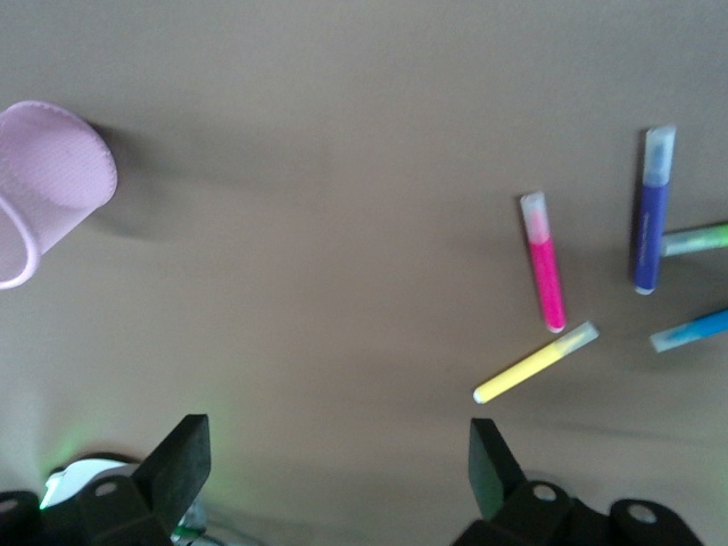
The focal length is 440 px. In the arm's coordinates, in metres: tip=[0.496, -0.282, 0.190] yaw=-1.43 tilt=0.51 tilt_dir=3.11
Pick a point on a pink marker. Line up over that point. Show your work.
Pink marker: at (535, 201)
Spot straight below the gripper: (375, 213)
Gap right in the image ≈ 0.113 m
Gap up in the image ≈ 0.013 m
Image right, in the arm's axes = (cos(yaw), sin(yaw)) = (cos(-1.43), sin(-1.43)) = (0.140, -0.990)
Image up, in the arm's axes = (-sin(yaw), cos(yaw)) = (0.990, 0.140)
Move = gap right * image right + gap up * image up = 0.113 * (0.140, -0.990) + 0.013 * (0.990, 0.140) = (0.029, -0.110) m
Target = tip + move = (0.496, -0.282) + (0.029, -0.110) = (0.525, -0.392) m
Distance to move = sqrt(0.029^2 + (-0.110)^2) = 0.114 m
Lined up already (within 0.02 m)? 0.114 >= 0.02, so no
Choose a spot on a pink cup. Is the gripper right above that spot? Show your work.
Pink cup: at (57, 164)
Spot straight below the gripper: (375, 213)
Gap right in the image ≈ -0.194 m
Gap up in the image ≈ 0.055 m
Image right, in the arm's axes = (cos(yaw), sin(yaw)) = (cos(-1.43), sin(-1.43)) = (0.140, -0.990)
Image up, in the arm's axes = (-sin(yaw), cos(yaw)) = (0.990, 0.140)
Move = gap right * image right + gap up * image up = -0.194 * (0.140, -0.990) + 0.055 * (0.990, 0.140) = (0.027, 0.200) m
Target = tip + move = (0.496, -0.282) + (0.027, 0.200) = (0.523, -0.082) m
Distance to move = sqrt(0.027^2 + 0.200^2) = 0.202 m
Lined up (within 0.02 m)? 0.202 >= 0.02, so no
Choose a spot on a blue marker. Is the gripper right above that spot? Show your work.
Blue marker: at (661, 137)
Spot straight below the gripper: (375, 213)
Gap right in the image ≈ 0.181 m
Gap up in the image ≈ 0.060 m
Image right, in the arm's axes = (cos(yaw), sin(yaw)) = (cos(-1.43), sin(-1.43)) = (0.140, -0.990)
Image up, in the arm's axes = (-sin(yaw), cos(yaw)) = (0.990, 0.140)
Move = gap right * image right + gap up * image up = 0.181 * (0.140, -0.990) + 0.060 * (0.990, 0.140) = (0.085, -0.171) m
Target = tip + move = (0.496, -0.282) + (0.085, -0.171) = (0.581, -0.453) m
Distance to move = sqrt(0.085^2 + (-0.171)^2) = 0.191 m
Lined up (within 0.02 m)? 0.191 >= 0.02, so no
